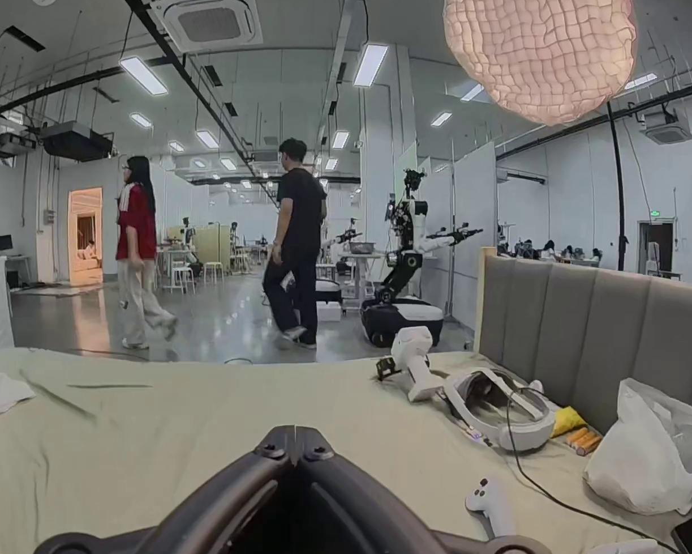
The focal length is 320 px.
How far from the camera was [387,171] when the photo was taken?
19.147 ft

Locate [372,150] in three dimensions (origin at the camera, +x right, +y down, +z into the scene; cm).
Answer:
(53.8, -238.9, 582.2)

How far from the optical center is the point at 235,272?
21.673 ft

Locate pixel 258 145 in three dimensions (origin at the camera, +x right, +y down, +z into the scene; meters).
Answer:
(-2.145, -3.395, 7.585)

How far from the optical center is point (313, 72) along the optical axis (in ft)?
19.231

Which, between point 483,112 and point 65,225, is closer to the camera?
point 65,225

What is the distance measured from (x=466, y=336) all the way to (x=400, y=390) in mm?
2330

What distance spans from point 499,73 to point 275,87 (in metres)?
6.471

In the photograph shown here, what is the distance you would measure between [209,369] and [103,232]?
6844 mm

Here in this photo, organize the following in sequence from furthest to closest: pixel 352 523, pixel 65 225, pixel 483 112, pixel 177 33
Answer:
pixel 483 112
pixel 65 225
pixel 177 33
pixel 352 523

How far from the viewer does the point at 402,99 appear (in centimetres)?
572.1

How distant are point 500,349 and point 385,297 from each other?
5.850ft

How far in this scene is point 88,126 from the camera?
4869 millimetres

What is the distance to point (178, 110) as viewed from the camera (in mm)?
5939

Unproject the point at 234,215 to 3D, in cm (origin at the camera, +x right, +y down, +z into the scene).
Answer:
(-247.0, -140.0, 682.0)

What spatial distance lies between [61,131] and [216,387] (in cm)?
677.1

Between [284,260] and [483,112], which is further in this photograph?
[483,112]

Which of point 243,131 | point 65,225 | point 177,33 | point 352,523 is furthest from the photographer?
point 243,131

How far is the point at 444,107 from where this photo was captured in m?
6.568

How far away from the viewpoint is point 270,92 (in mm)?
6328

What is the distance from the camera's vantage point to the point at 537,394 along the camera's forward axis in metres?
0.643

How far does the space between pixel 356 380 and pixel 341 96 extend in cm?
686.5

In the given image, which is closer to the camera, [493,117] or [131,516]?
[131,516]
